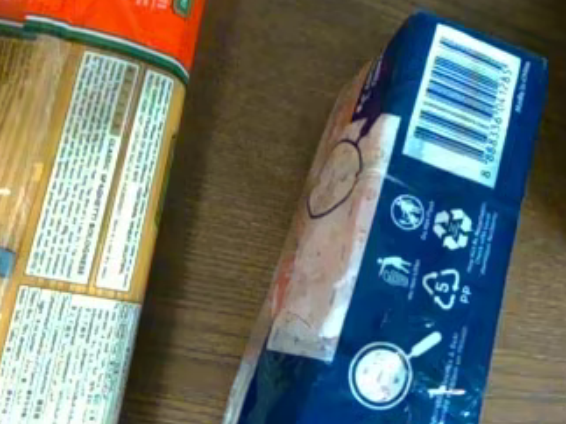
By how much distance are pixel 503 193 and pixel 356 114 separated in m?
0.052

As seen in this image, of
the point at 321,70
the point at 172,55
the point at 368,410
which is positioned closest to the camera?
the point at 368,410

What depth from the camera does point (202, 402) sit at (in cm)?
21.4

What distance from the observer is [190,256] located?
22.1 centimetres

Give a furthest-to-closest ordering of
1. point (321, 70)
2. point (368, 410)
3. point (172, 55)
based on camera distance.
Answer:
1. point (321, 70)
2. point (172, 55)
3. point (368, 410)

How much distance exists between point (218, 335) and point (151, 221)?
0.054m

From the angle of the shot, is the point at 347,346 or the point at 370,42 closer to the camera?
the point at 347,346

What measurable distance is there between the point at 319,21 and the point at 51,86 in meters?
0.121

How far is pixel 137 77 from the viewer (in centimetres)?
19.0

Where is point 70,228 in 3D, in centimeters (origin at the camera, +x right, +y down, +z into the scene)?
(-6.6, 0.5, 17.9)

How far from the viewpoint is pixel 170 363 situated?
213 mm

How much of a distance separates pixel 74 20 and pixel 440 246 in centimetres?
13.8

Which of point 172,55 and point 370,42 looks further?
point 370,42

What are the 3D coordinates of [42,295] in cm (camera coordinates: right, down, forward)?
(-7.2, 2.5, 17.4)

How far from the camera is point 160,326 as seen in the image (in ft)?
0.704

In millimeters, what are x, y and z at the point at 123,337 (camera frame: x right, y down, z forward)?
(-51, 40, 185)

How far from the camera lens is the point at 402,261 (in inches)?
6.24

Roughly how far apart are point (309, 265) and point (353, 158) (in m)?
0.035

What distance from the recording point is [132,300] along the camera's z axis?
0.188 metres

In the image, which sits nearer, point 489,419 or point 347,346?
point 347,346

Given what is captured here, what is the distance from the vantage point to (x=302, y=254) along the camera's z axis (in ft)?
0.574

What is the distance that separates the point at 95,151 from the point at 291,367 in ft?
0.301

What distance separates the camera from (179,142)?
0.745 feet
